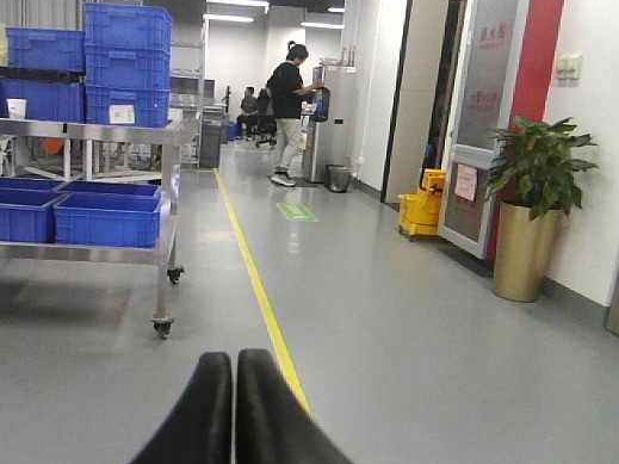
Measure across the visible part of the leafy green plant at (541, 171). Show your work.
Actual size ≈ 50.3 cm
Edges: (540, 216), (544, 122)
Size in pixels = √((544 − 540)² + (216 − 122)²) = 94 px
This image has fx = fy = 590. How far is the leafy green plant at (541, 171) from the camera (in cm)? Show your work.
Distance from the camera = focal length × actual size ÷ size in pixels = 590 × 50.3 ÷ 94 = 315.7 cm
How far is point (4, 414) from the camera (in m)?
1.842
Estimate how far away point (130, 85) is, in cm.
236.4
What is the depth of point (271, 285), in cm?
325.3
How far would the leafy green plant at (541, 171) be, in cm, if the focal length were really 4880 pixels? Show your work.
Distance from the camera = focal length × actual size ÷ size in pixels = 4880 × 50.3 ÷ 94 = 2611.3 cm
